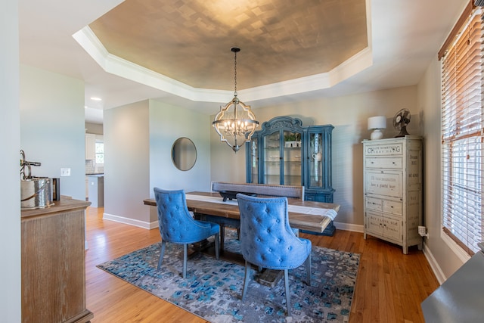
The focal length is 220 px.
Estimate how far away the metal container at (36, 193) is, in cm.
140.8
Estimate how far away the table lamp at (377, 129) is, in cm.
331.1
